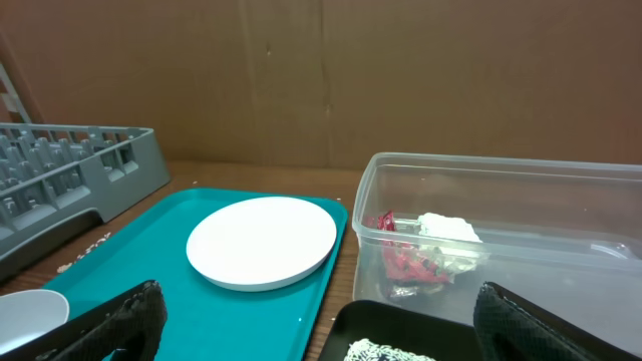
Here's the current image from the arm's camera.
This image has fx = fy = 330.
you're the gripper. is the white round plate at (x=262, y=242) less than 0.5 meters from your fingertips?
yes

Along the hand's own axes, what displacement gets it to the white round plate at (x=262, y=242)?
left: 0.074 meters, then down: 0.176 meters, then forward: 0.275 meters

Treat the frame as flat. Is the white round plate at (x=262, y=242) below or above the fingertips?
above

